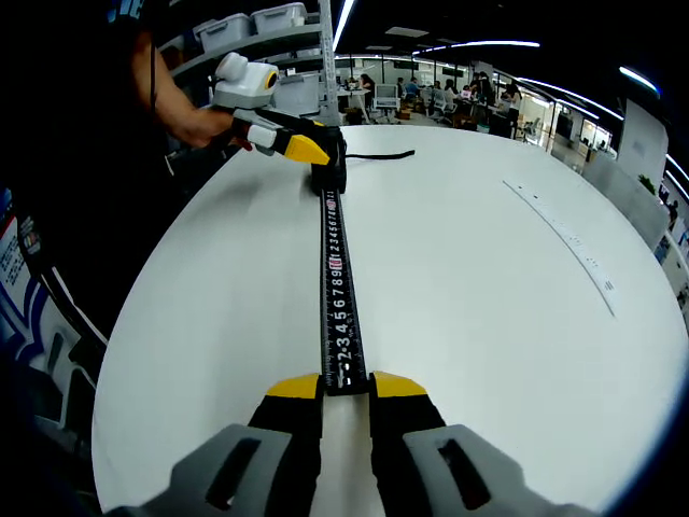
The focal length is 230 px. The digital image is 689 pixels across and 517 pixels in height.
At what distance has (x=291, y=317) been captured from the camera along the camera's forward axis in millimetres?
162

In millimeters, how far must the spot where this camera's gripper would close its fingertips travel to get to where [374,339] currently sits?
28

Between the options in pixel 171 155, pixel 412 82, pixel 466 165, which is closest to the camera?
pixel 466 165

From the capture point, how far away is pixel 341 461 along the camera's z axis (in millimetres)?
91

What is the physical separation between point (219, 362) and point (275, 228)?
6.10 inches

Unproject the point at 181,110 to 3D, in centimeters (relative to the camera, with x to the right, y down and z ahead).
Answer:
(-21.8, -20.4, 18.5)

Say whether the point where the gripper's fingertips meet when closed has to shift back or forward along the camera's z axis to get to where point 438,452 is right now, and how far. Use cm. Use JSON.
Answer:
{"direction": "back", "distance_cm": 8.1}

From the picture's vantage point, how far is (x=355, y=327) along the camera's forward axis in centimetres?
14.0

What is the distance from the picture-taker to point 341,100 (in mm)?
3381

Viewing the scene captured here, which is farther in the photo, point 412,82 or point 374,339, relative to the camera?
point 412,82

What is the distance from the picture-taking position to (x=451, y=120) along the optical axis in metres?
3.526

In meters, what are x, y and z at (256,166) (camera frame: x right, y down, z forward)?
(-0.189, -0.207, 0.415)

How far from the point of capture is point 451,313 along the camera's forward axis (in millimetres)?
154

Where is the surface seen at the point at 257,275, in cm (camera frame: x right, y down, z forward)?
(-8.1, 0.8, 19.5)

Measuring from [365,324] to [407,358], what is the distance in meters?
0.038

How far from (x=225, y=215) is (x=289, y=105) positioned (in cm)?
116.5

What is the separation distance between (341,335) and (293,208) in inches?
7.36

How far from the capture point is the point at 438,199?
10.51 inches

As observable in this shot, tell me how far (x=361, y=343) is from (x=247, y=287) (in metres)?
0.113

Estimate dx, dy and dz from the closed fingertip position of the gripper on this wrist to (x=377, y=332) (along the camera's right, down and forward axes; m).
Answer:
(0.016, -0.017, 0.025)

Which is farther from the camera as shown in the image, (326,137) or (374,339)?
(326,137)

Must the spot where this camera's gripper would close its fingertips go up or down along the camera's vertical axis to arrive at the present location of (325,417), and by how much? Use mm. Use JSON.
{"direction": "down", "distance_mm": 26}

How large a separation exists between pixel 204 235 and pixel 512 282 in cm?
34.9

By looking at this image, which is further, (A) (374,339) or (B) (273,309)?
(B) (273,309)

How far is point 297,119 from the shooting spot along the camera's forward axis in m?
0.274

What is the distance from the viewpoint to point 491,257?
191 mm

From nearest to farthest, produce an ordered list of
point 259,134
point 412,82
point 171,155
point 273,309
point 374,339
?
point 374,339 → point 273,309 → point 259,134 → point 171,155 → point 412,82
